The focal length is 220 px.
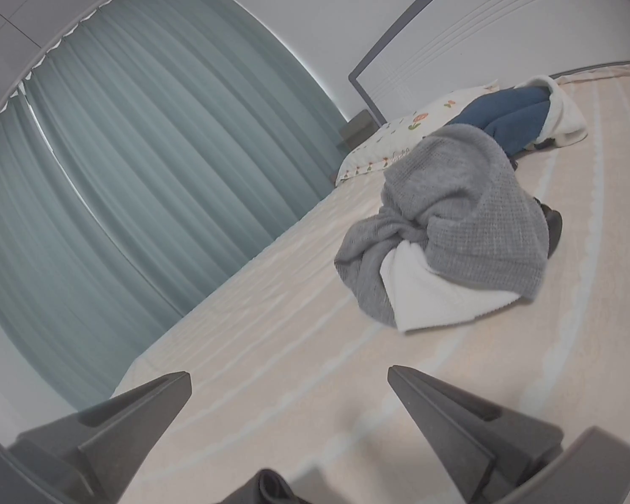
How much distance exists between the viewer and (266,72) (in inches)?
47.57

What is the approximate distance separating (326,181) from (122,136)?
1.37 metres

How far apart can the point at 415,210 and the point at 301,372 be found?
20.3 centimetres

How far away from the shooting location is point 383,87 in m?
0.94

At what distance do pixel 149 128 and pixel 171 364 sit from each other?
135.4 centimetres

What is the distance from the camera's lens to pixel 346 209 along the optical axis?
664 millimetres

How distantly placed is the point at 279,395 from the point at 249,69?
1711 millimetres

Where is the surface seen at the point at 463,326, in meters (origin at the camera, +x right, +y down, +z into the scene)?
(0.122, 0.058, 0.157)

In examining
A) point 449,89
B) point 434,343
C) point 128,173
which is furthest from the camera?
point 128,173

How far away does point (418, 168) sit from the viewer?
21.4 cm

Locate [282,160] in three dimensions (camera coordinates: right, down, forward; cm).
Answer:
(-19.4, -58.0, 131.7)

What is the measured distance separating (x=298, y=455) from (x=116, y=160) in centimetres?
164.2

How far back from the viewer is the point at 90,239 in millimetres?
967

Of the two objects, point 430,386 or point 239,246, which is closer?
point 430,386

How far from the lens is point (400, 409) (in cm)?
13.2

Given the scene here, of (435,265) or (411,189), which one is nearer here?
(435,265)

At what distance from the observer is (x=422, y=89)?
0.79 metres

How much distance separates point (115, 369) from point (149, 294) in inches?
30.26

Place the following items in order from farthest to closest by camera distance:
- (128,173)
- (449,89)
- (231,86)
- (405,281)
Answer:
(231,86)
(128,173)
(449,89)
(405,281)

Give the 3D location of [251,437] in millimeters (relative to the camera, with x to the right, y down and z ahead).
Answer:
(-58, 188, 171)

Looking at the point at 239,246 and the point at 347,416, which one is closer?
the point at 347,416

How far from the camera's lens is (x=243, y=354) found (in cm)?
32.4

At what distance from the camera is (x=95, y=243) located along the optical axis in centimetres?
98.5
